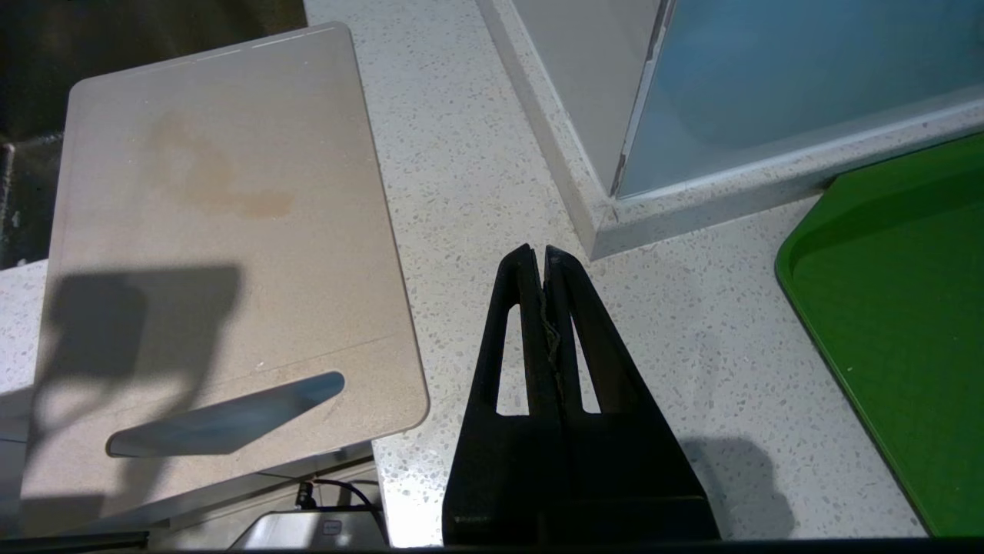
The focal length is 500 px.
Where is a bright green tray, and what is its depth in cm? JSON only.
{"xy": [899, 323], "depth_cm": 33.9}
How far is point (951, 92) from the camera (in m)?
0.342
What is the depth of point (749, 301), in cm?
35.4
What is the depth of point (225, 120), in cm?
44.8
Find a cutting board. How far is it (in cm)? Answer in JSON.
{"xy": [224, 231], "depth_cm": 40.0}
